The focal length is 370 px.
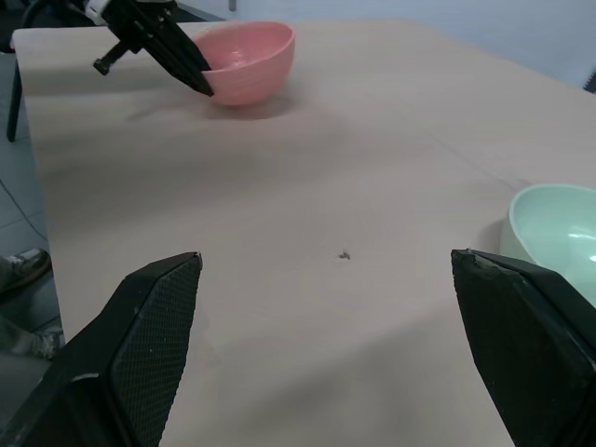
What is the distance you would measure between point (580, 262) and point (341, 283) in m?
0.184

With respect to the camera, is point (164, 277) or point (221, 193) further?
point (221, 193)

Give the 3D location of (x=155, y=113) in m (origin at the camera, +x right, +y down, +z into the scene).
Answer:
(-0.146, -0.117, 0.387)

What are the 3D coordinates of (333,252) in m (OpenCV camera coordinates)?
(0.029, 0.021, 0.264)

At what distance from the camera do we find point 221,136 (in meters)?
0.365

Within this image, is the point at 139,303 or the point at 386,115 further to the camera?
the point at 386,115

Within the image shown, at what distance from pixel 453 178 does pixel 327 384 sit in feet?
0.814

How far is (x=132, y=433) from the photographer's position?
0.061m

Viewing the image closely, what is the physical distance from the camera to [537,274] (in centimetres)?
7.3

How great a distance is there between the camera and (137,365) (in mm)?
63

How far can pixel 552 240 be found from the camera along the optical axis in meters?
0.278

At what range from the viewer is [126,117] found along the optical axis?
1.234 feet

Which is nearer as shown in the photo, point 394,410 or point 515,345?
point 515,345

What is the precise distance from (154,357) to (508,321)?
0.230 ft

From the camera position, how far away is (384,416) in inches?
6.93

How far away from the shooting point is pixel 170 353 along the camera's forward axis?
0.256 feet

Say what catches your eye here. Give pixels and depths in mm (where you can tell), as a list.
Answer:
- green bowl [559, 233]: 280 mm
- pink bowl [244, 57]

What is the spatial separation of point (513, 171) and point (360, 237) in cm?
21.0
